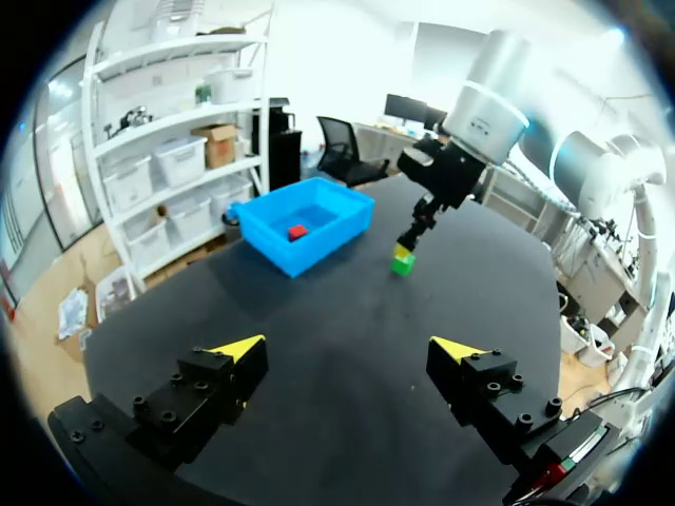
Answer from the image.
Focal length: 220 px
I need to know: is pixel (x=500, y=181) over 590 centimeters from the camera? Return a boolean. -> False
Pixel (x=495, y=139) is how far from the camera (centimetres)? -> 18.5 centimeters
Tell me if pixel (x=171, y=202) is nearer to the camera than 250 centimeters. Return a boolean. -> True
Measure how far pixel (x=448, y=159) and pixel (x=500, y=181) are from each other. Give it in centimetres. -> 303.5 centimeters
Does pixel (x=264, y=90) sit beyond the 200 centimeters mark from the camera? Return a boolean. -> False
